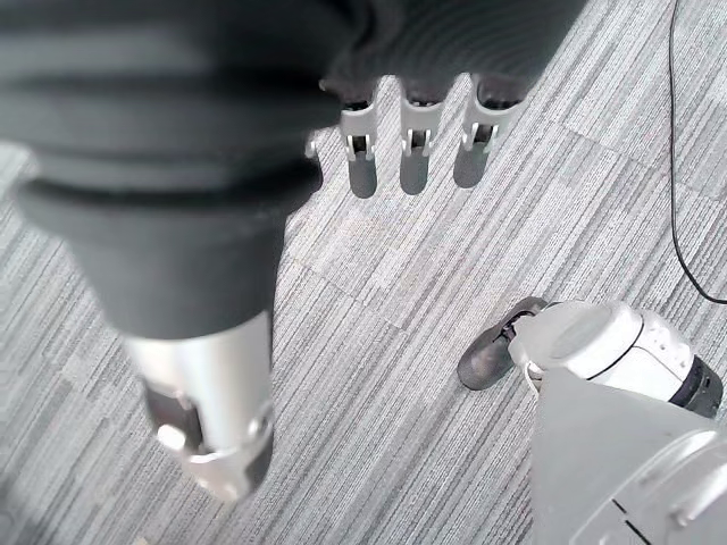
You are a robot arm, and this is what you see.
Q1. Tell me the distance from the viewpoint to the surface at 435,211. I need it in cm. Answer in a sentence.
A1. The surface at 435,211 is at a depth of 63.7 centimetres.

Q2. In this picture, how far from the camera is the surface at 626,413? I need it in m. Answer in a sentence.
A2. The surface at 626,413 appears at a camera distance of 0.158 metres.

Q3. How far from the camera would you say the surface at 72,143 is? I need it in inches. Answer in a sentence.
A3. The estimated depth of the surface at 72,143 from the camera is 2.6 inches.

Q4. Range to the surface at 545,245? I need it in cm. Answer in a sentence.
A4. The surface at 545,245 appears at a camera distance of 61.1 centimetres.

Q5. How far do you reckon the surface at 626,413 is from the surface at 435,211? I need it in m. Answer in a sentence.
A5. A straight line from the surface at 626,413 to the surface at 435,211 would be 0.518 metres long.

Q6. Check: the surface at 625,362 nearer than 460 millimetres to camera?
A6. Yes.

